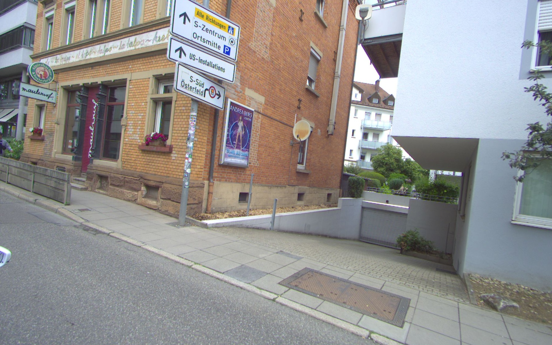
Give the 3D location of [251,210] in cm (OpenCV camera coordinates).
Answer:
(-87, 100, 975)

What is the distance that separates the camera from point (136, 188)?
8.50m

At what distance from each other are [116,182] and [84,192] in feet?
4.67

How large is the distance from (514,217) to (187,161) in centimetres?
702

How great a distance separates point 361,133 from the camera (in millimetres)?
45461

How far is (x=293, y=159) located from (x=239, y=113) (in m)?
4.09

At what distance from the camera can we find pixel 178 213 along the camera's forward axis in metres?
7.45

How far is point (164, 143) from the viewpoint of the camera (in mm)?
8121

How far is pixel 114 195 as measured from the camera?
29.7 feet

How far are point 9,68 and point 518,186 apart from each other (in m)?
34.1

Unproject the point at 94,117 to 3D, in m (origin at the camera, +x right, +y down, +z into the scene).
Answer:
(-6.75, -2.25, 10.49)

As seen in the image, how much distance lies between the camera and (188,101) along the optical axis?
24.9 ft

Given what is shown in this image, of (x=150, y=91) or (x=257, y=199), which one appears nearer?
(x=150, y=91)

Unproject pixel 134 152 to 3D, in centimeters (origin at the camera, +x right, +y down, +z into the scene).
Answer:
(-438, -83, 873)

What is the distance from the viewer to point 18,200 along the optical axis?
781 centimetres

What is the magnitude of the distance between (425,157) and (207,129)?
7.63m

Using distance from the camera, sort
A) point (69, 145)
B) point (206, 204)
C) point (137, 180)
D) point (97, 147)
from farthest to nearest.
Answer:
point (69, 145) > point (97, 147) > point (137, 180) > point (206, 204)

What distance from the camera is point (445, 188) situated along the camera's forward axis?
15257 millimetres

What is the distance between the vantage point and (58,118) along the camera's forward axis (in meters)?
11.5

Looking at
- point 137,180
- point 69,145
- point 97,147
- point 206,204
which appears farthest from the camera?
point 69,145

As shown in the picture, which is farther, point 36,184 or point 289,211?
point 289,211

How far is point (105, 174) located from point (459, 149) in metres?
10.7
